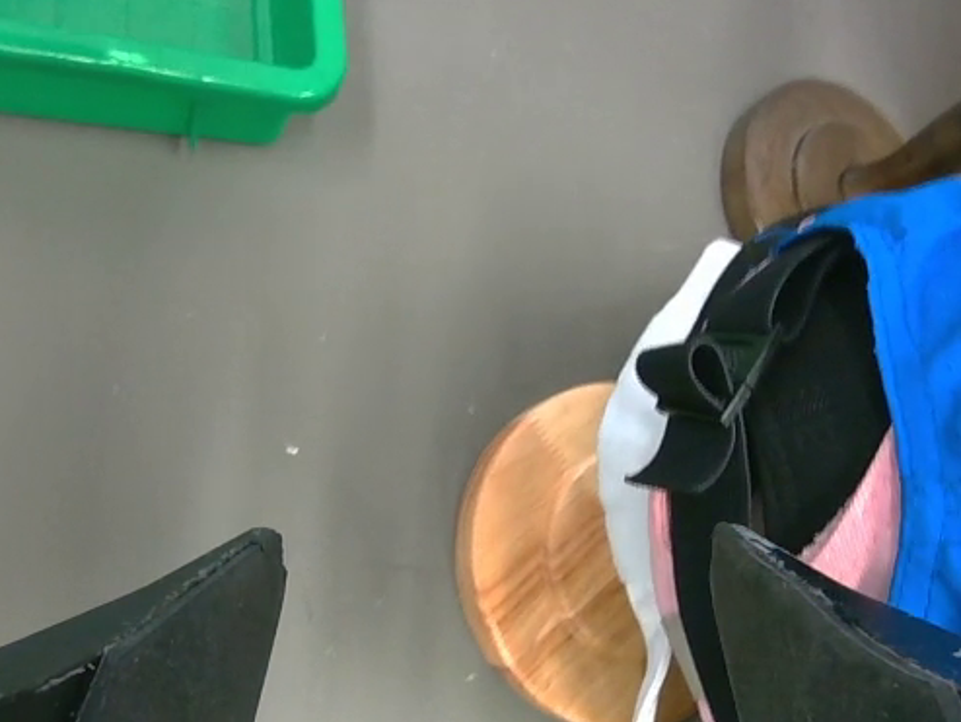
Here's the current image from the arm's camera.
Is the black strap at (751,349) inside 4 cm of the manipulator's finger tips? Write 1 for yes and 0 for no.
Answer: 0
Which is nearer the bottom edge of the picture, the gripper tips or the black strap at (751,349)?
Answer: the gripper tips
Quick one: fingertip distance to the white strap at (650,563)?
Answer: about 2.3 in
